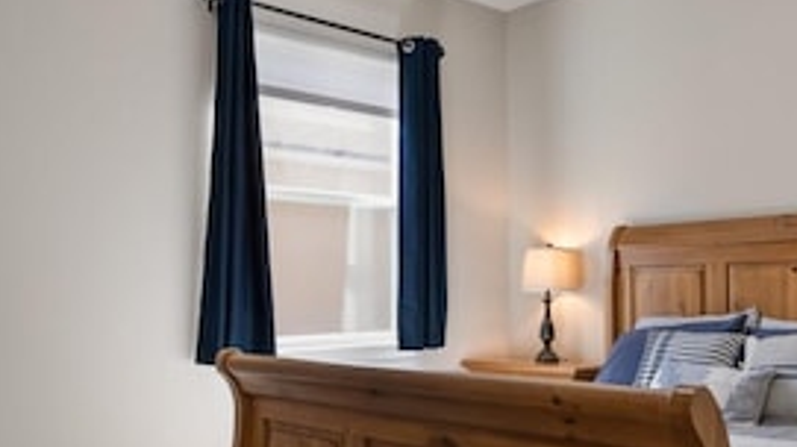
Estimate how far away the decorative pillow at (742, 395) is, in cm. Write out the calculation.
Opposite edges: (702, 383), (771, 383)
Real span ≈ 23.9 cm
Span in pixels = 771 - 702 = 69 px
Focal length ≈ 820 px
Distance = focal length * real span / span in pixels = 820 * 23.9 / 69 = 284.0 cm
